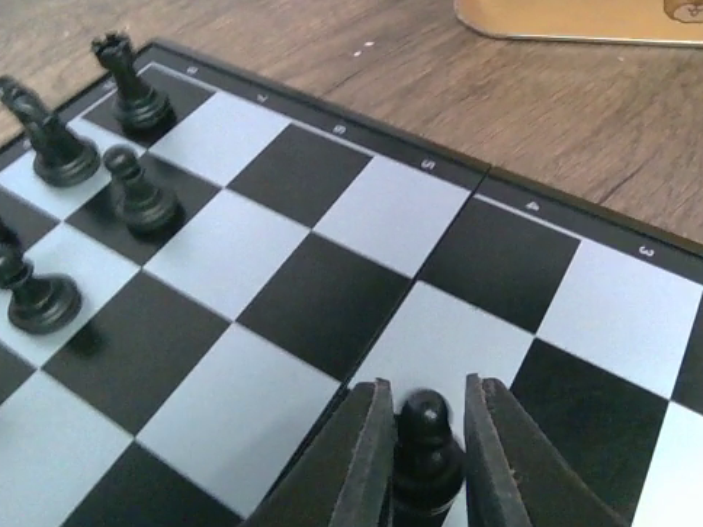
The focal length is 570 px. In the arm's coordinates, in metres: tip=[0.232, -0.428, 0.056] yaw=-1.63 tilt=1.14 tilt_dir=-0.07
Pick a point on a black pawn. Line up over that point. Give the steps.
Black pawn: at (47, 301)
Going straight down, the gripper lands at: (429, 415)
Error right in the picture: about -0.090 m
Error up in the picture: about 0.036 m
Picture right, in the arm's axes = (cos(yaw), sin(yaw)) = (cos(-1.63), sin(-1.63)) = (-0.059, -0.998)
Picture up, in the arm's axes = (-sin(yaw), cos(yaw)) = (0.998, -0.059)
Move = error right * picture right + error up * picture up = -0.090 * (-0.059, -0.998) + 0.036 * (0.998, -0.059) = (0.041, 0.088) m
Target = tip + move = (0.232, -0.428) + (0.041, 0.088) = (0.273, -0.340) m
Length of the move = sqrt(0.041^2 + 0.088^2) = 0.097 m
Lined up before the move (within 0.02 m)? 0.097 >= 0.02, so no
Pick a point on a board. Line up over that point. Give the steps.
Board: at (347, 253)
Going straight down, the gripper lands at: (429, 415)
Error right in the picture: about -0.020 m
Error up in the picture: about 0.053 m
Picture right, in the arm's axes = (cos(yaw), sin(yaw)) = (cos(-1.63), sin(-1.63)) = (-0.059, -0.998)
Picture up, in the arm's axes = (-sin(yaw), cos(yaw)) = (0.998, -0.059)
Move = error right * picture right + error up * picture up = -0.020 * (-0.059, -0.998) + 0.053 * (0.998, -0.059) = (0.054, 0.017) m
Target = tip + move = (0.232, -0.428) + (0.054, 0.017) = (0.286, -0.411) m
Length of the move = sqrt(0.054^2 + 0.017^2) = 0.057 m
Lined up before the move (within 0.02 m)? 0.057 >= 0.02, so no
